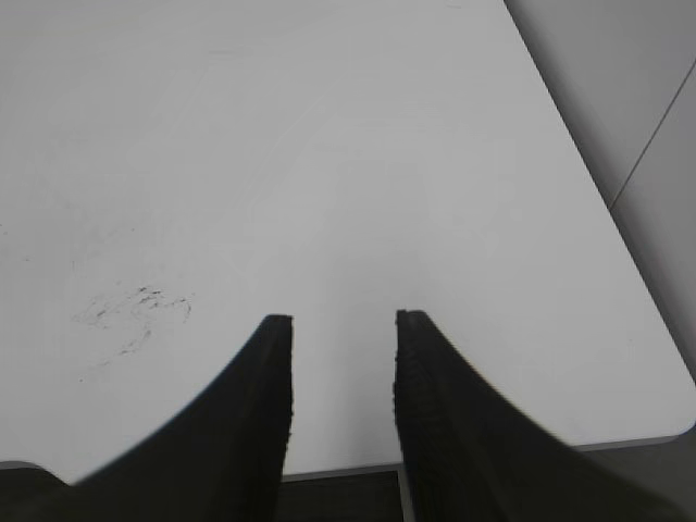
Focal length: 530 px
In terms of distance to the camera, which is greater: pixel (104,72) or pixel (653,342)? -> pixel (104,72)
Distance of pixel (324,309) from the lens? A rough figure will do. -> 39 cm
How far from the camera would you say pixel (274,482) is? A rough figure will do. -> 10 cm
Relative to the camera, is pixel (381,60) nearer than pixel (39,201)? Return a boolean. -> false
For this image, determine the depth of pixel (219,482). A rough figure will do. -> 6 cm
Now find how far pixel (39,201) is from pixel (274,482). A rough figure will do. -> 44 cm
